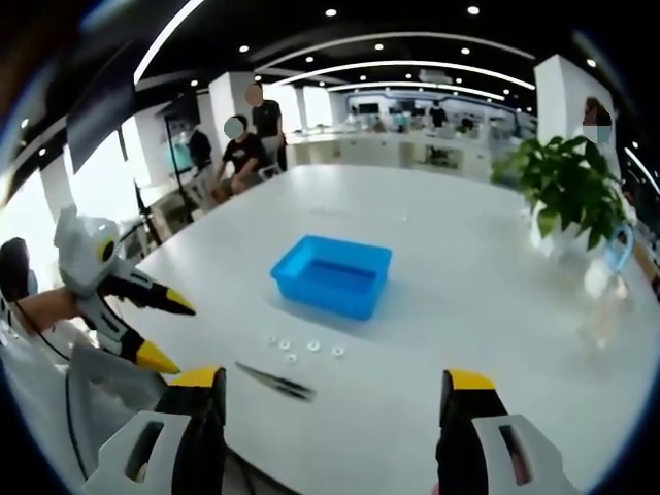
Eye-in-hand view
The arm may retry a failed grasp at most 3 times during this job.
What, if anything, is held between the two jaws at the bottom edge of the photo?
Nothing is held between those jaws.

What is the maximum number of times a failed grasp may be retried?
3 times

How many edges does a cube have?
12 edges

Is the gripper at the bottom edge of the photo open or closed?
It is open, with its two jaws spread wide apart.

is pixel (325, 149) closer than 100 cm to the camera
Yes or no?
No

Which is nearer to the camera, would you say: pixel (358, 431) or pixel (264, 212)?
pixel (358, 431)

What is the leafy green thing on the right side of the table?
A potted plant

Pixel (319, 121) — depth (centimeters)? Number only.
473.2

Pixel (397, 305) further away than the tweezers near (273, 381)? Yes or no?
Yes

